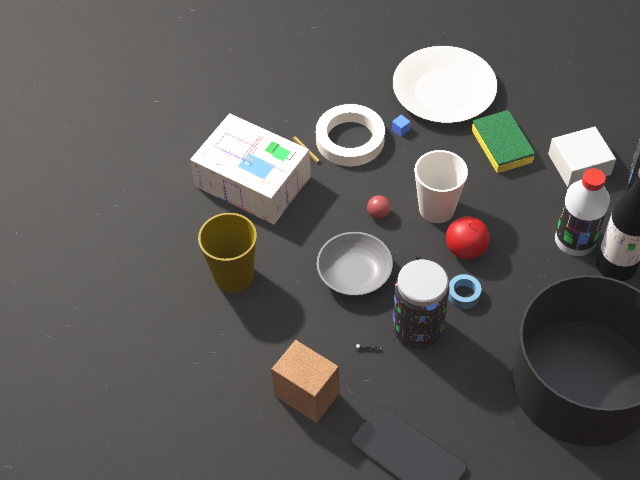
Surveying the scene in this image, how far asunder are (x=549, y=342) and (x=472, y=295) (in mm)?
126

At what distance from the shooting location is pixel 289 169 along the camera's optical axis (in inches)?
63.41

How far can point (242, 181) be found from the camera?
1599 millimetres

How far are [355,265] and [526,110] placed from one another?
16.51 inches

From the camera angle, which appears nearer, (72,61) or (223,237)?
(223,237)

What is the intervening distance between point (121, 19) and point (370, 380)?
33.06 inches

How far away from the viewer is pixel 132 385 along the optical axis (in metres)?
1.484

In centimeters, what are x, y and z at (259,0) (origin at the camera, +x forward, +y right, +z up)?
(192.3, -10.9, 43.2)

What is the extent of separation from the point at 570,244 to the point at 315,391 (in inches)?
18.18

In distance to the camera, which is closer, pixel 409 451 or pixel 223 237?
pixel 409 451

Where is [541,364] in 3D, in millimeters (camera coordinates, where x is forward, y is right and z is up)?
(1484, 308, -173)

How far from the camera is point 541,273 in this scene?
62.00 inches

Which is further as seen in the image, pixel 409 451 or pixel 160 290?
pixel 160 290

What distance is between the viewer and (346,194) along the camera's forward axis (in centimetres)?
166.7

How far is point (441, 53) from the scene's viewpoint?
1814mm

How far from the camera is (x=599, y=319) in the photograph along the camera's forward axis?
59.35 inches

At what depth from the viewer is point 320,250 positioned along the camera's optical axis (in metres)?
1.574

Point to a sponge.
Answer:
(503, 141)
